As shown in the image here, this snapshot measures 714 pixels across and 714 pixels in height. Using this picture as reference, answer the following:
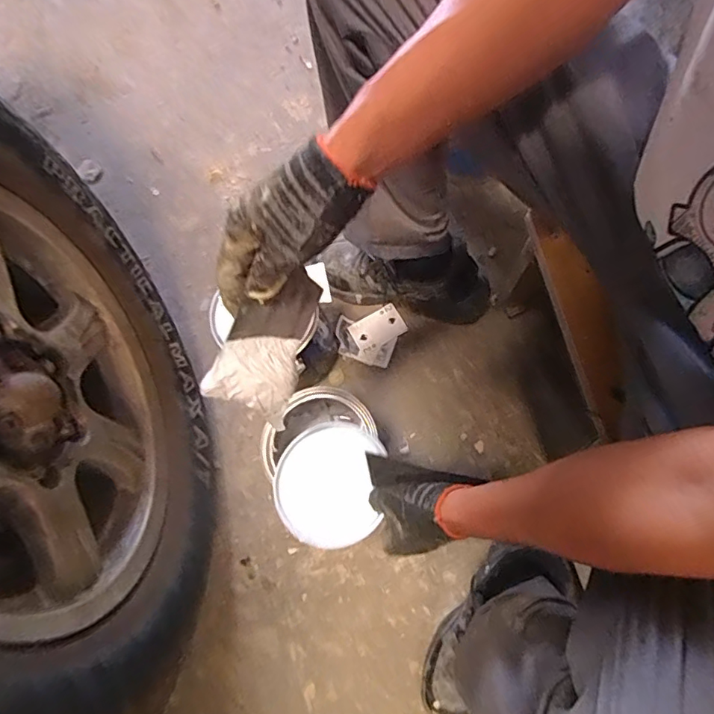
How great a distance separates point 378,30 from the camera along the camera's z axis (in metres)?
0.441

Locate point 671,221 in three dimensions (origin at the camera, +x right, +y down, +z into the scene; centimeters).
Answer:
(20.3, -8.7, 31.3)

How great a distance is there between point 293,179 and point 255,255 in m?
0.069

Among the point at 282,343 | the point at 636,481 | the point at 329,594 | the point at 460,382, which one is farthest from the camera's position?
the point at 460,382

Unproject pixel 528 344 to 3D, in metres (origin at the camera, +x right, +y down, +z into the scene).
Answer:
(0.275, -0.018, 0.786)

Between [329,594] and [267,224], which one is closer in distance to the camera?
[267,224]

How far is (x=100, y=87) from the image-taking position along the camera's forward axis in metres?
1.082

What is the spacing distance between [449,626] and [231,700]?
31.2 centimetres

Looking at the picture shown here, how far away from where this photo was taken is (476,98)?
0.354 m

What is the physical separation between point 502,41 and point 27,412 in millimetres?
492

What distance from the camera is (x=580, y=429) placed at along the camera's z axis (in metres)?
0.722

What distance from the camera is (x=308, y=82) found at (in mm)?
1023

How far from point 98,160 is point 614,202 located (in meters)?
0.956

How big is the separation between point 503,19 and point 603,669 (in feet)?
1.363

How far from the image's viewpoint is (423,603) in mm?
701

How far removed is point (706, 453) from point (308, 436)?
441 millimetres

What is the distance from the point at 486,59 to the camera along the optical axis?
339mm

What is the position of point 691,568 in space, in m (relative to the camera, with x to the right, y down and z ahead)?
(0.185, 0.117, 0.258)

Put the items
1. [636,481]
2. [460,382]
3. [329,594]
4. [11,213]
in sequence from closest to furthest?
[636,481] → [11,213] → [329,594] → [460,382]

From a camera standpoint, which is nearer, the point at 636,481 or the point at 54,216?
the point at 636,481

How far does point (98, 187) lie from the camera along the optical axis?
39.08 inches

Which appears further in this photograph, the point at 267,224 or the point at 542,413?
the point at 542,413

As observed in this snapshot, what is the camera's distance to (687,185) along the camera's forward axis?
0.963 ft
